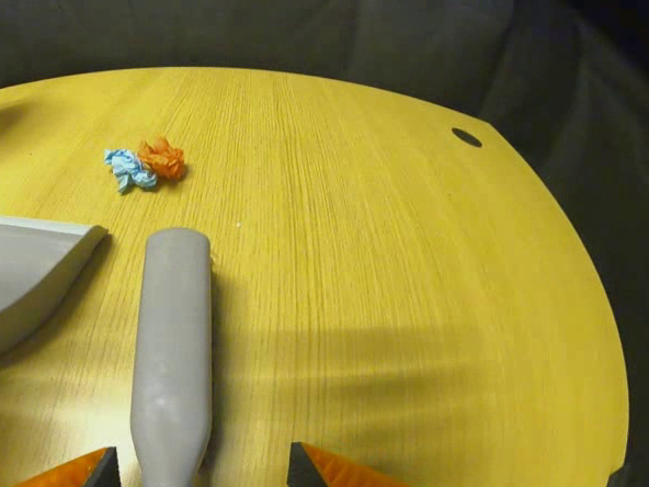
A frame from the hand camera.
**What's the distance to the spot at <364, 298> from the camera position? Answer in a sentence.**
The spot at <364, 298> has a depth from the camera of 0.247 metres.

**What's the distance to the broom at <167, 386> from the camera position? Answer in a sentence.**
The broom at <167, 386> has a depth from the camera of 0.120 metres.

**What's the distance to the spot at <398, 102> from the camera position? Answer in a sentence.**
The spot at <398, 102> has a depth from the camera of 0.576 metres.

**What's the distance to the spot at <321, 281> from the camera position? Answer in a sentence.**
The spot at <321, 281> has a depth from the camera of 0.248 metres.

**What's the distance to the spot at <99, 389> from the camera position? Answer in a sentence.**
The spot at <99, 389> has a depth from the camera of 0.150 metres.

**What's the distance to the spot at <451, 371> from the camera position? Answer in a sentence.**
The spot at <451, 371> has a depth from the camera of 0.226 metres.

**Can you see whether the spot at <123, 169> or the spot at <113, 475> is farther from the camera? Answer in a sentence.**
Depth comparison of the spot at <123, 169> and the spot at <113, 475>: the farther is the spot at <123, 169>.

